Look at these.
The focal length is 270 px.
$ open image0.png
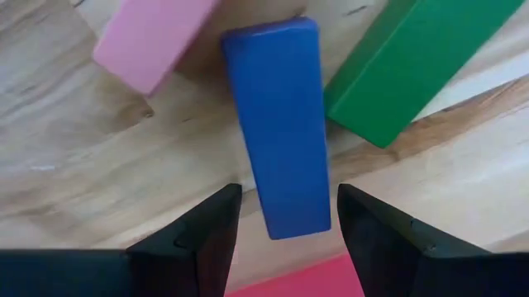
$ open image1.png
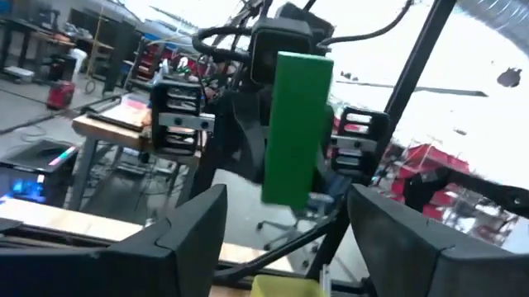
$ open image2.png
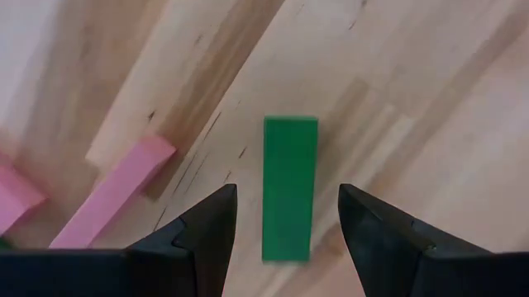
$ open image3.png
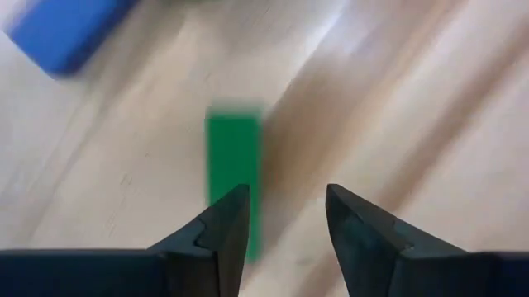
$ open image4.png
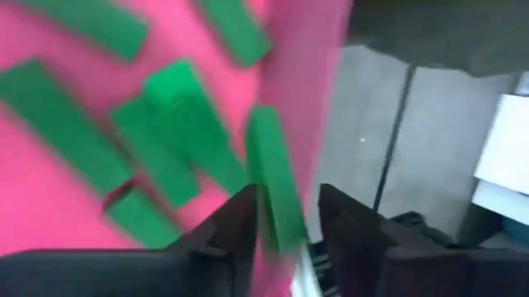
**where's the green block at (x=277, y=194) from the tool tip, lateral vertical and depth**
Head 0.6 centimetres to the left, 0.4 centimetres up and 0.4 centimetres back.

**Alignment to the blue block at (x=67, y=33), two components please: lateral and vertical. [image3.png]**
The move is 9.2 centimetres to the left and 6.4 centimetres up.

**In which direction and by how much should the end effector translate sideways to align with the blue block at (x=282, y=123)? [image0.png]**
Estimate: 0.6 centimetres to the left.

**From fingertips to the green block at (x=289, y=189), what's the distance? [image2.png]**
About 2.3 centimetres straight-line.

